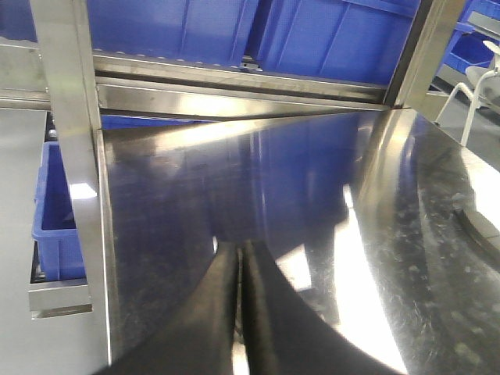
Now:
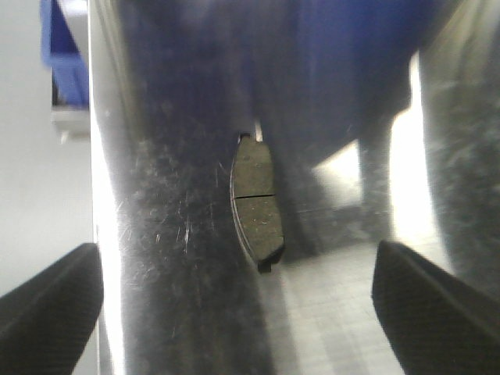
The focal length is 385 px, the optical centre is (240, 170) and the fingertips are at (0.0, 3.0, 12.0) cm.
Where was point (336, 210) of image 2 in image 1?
[294, 292]
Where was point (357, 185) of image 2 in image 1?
[307, 274]
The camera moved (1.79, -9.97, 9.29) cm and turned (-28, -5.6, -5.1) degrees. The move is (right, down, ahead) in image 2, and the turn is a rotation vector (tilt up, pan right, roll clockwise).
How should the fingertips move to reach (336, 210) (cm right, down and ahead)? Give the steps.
Match in image 1: (294, 292)
Lens distortion: small
Without the rotation = (294, 292) rotated by (28, 5.6, 5.1) degrees = (329, 106)
Shift in y = 106 - 210 = -104 px
Pixels from centre = 106 - 170 = -64 px
Depth = (focal length * move down - pixels from centre * move ahead) / shift = (385 * (-9.97) - (-64) * 9.29) / (-104) = (-3838.45 - (-594.56)) / (-104) = -3243.89 / (-104) = 31.2 cm
Right of the camera = (x - centre x) * depth / focal length = (336 - 240) * 31.2 / 385 = 7.8 cm
Down from the camera = (y - centre y) * depth / focal length = (210 - 170) * 31.2 / 385 = 3.2 cm
Offset = (right, down, depth) - fingertips = (7.8, 3.2, 31.2) - (0.0, 3.0, 12.0) = (7.8, 0.2, 19.2) cm
Would closing now pinch that exact spot? no
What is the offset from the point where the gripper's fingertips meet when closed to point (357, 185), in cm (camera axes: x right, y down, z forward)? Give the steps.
Match in image 1: (307, 274)
Lens distortion: small
Without the rotation = (307, 274) rotated by (28, 5.6, 5.1) degrees = (345, 90)
Shift in y = 90 - 185 = -95 px
Pixels from centre = 90 - 170 = -80 px
Depth = (focal length * move down - pixels from centre * move ahead) / shift = (385 * (-9.97) - (-80) * 9.29) / (-95) = (-3838.45 - (-743.2)) / (-95) = -3095.25 / (-95) = 32.6 cm
Right of the camera = (x - centre x) * depth / focal length = (357 - 240) * 32.6 / 385 = 9.9 cm
Down from the camera = (y - centre y) * depth / focal length = (185 - 170) * 32.6 / 385 = 1.3 cm
Offset = (right, down, depth) - fingertips = (9.9, 1.3, 32.6) - (0.0, 3.0, 12.0) = (9.9, -1.7, 20.6) cm
Would closing now pinch that exact spot? no
